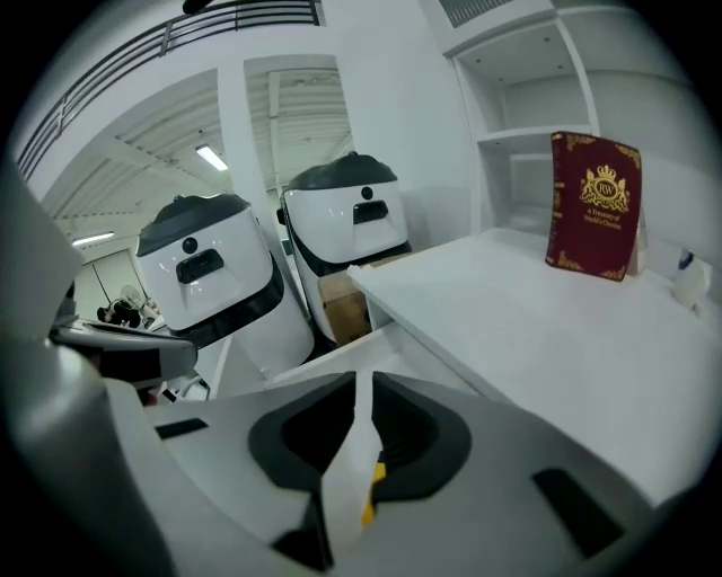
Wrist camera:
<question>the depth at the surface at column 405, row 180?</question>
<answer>Around 0.90m.</answer>
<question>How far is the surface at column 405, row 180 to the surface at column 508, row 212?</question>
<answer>Straight line: 0.64m.</answer>
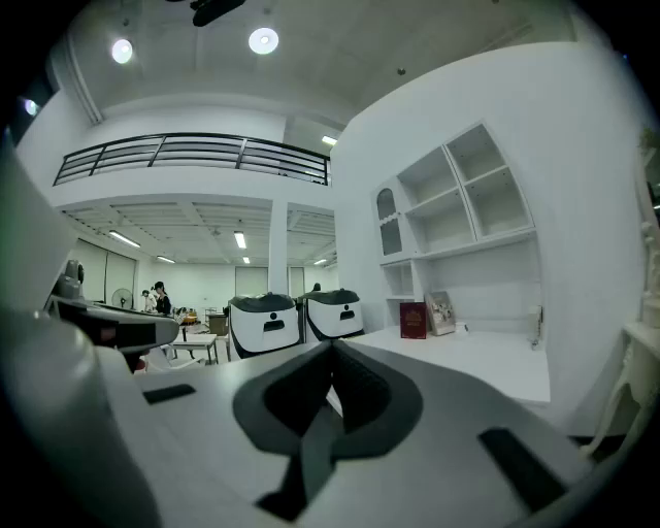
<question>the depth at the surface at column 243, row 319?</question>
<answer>Around 1.03m.</answer>
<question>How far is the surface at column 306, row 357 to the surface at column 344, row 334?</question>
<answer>Straight line: 1.46m.</answer>
